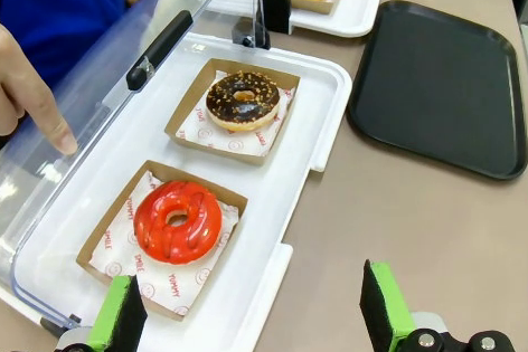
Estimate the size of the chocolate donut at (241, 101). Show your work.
True size ≈ 9.2 cm
Edge pixels: (206, 101), (279, 101)
Size in pixels = 279 - 206 = 73 px
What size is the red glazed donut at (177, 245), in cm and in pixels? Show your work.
True size ≈ 9.0 cm
Edge pixels: (147, 254), (209, 192)
Size in pixels = √((209 - 147)² + (254 - 192)²) = 88 px
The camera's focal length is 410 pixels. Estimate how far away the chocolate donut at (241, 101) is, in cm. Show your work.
Distance = focal length · true size / size in pixels = 410 · 9.2 / 73 = 51.7 cm
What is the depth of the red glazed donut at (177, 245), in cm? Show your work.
Distance = focal length · true size / size in pixels = 410 · 9.0 / 88 = 41.9 cm
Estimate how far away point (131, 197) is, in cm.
44.5
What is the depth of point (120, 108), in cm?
29.3
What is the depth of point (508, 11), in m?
0.645
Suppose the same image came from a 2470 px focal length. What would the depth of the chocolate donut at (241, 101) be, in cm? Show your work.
Distance = focal length · true size / size in pixels = 2470 · 9.2 / 73 = 311.3 cm
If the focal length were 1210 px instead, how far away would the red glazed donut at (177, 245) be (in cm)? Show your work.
Distance = focal length · true size / size in pixels = 1210 · 9.0 / 88 = 123.8 cm
